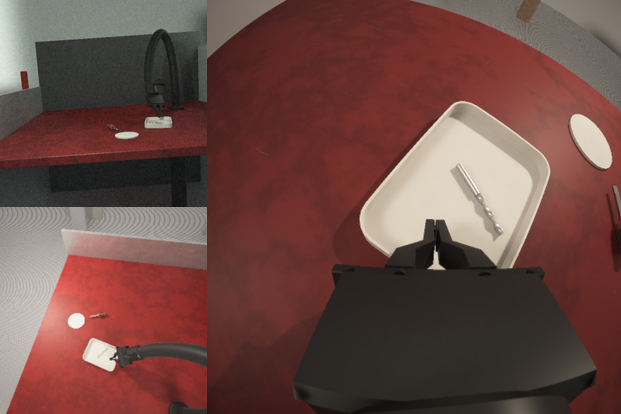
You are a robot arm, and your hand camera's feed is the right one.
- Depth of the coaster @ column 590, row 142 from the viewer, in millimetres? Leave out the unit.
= 238
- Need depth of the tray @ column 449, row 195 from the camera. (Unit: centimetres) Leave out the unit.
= 18.0
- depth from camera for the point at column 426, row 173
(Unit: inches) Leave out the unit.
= 7.2
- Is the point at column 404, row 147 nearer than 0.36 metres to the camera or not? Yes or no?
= yes
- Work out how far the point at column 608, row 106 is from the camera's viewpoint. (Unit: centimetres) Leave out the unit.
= 29.9
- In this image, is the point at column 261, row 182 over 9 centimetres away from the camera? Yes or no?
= yes
